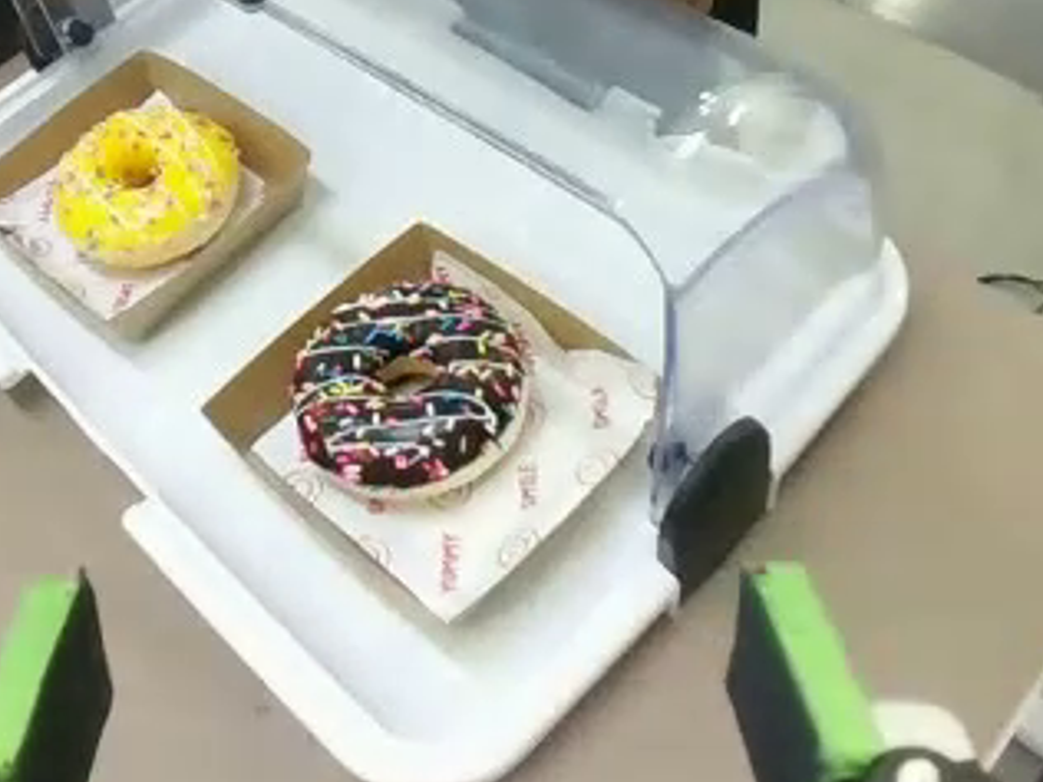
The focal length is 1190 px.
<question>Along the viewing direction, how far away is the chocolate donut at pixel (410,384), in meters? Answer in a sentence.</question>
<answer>The camera is 0.460 m from the chocolate donut at pixel (410,384).</answer>
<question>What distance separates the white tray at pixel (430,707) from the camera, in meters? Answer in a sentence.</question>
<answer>The white tray at pixel (430,707) sits about 0.394 m away.</answer>
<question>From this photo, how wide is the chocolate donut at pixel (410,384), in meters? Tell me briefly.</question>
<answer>Looks like 0.093 m.</answer>
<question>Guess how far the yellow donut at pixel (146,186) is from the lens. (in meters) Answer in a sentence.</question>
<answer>The depth is 0.578 m.</answer>
